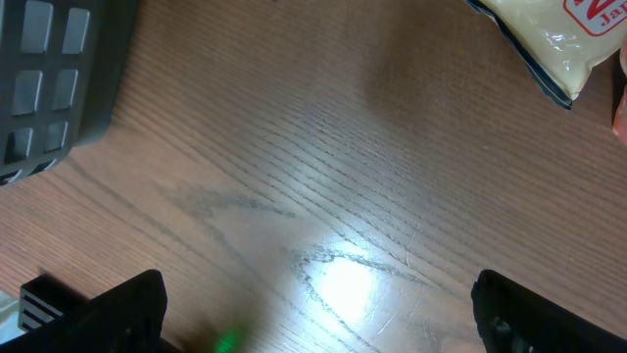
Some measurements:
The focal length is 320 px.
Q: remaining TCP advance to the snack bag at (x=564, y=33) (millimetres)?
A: 72 mm
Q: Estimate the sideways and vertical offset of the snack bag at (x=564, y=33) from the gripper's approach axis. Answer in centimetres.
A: Right by 10.4 cm, up by 6.8 cm
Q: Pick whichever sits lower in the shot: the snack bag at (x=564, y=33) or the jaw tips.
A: The jaw tips
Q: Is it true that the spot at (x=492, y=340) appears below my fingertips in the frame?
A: Yes
